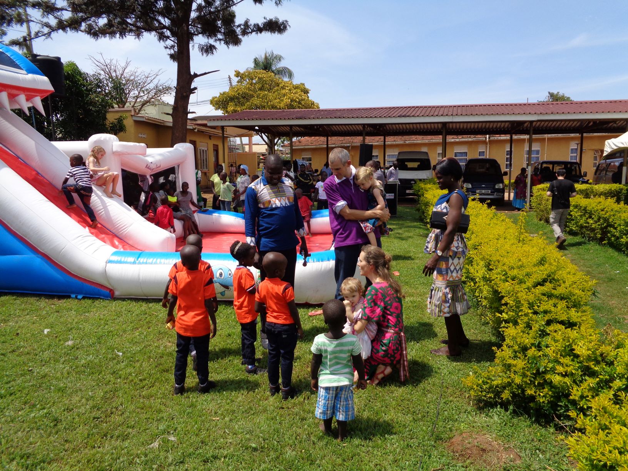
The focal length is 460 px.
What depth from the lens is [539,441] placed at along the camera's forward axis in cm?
291

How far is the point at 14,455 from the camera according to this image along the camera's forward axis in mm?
2877

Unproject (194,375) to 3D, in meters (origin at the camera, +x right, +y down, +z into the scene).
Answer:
(-1.05, 1.23, 4.05)

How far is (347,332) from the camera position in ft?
11.9

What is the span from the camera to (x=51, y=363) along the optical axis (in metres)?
4.15

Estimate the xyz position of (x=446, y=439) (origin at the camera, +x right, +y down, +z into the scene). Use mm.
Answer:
(874, 1340, 3039)

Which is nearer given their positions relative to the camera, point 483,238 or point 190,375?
point 190,375

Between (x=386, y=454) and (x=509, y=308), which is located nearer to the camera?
(x=386, y=454)

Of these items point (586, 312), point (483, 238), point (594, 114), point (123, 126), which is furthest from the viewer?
point (123, 126)

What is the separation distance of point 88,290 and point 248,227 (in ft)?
10.3

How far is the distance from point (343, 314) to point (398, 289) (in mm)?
1017

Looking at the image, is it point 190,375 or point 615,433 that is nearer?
point 615,433

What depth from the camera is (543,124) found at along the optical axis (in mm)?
19766

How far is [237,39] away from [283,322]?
1475 cm

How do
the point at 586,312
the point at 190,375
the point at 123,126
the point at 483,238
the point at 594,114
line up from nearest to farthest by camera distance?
the point at 586,312 → the point at 190,375 → the point at 483,238 → the point at 594,114 → the point at 123,126

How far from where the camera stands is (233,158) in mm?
33406

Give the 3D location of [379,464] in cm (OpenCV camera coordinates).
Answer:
(40, 140, 282)

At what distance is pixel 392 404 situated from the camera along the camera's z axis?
11.4 ft

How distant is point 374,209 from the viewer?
172 inches

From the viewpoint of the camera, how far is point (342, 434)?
10.1 ft

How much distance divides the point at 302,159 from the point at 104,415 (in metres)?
30.8

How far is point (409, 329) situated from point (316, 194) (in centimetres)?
960

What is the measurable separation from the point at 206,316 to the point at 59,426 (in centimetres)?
122
